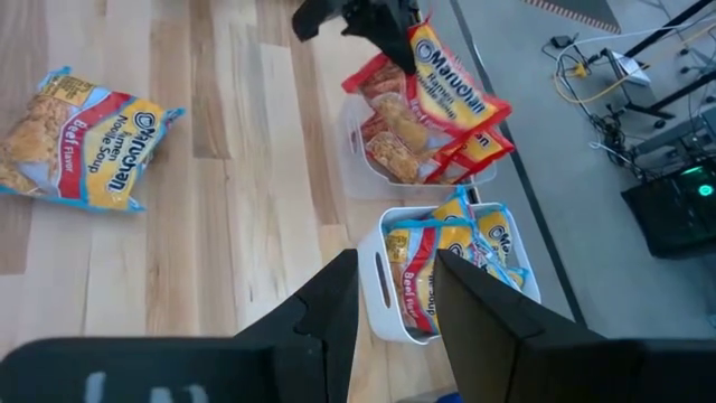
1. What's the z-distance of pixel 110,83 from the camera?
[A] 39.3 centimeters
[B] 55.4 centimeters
A
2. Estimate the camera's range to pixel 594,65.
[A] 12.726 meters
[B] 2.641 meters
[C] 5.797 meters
B
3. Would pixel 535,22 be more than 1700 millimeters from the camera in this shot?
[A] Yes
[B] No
A
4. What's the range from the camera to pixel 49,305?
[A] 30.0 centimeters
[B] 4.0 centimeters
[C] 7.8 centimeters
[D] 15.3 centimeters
A
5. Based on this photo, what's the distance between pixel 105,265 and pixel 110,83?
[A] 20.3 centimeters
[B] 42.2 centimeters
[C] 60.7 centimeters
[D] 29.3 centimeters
A
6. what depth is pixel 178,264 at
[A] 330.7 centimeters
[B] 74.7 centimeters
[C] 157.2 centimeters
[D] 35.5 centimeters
D
